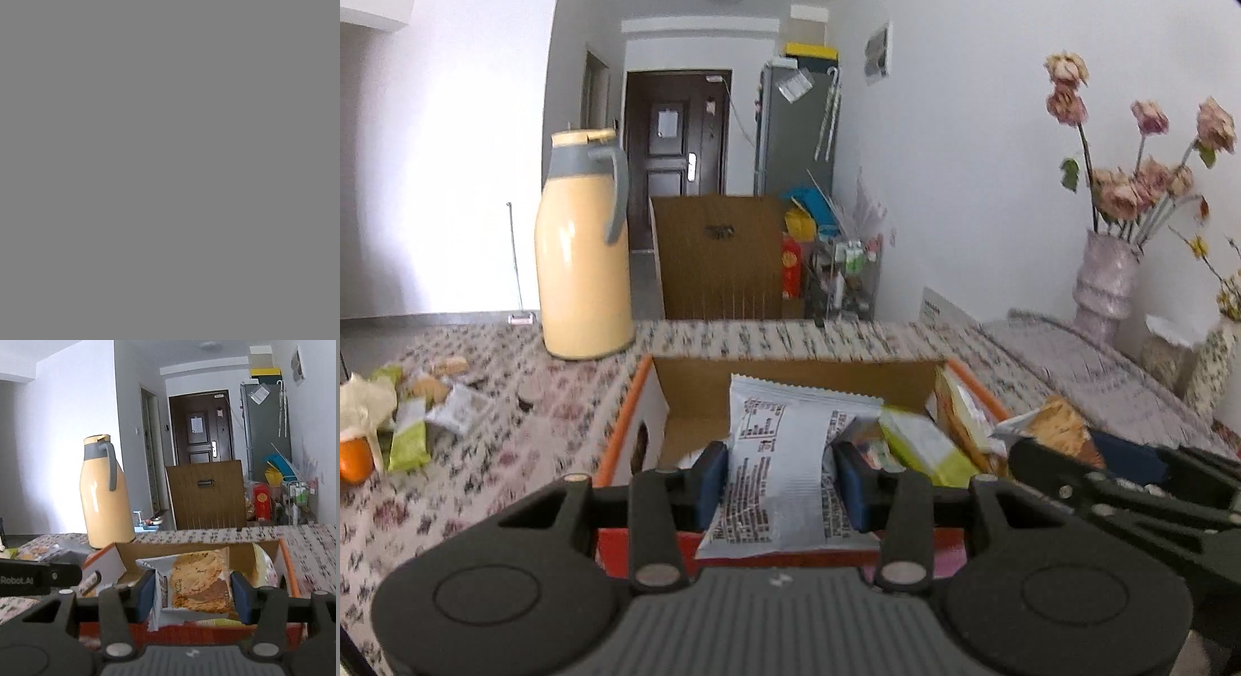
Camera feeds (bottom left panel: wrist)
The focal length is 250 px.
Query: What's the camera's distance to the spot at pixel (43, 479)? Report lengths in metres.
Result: 3.279 metres
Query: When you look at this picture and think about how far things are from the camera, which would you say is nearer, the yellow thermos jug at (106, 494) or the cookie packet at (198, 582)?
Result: the cookie packet
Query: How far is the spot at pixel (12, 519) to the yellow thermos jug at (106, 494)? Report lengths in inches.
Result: 154.6 inches
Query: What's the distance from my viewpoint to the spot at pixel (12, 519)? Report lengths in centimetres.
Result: 366.7 centimetres
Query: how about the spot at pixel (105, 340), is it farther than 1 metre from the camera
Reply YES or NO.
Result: YES
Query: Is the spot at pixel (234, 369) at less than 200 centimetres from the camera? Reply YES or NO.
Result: NO
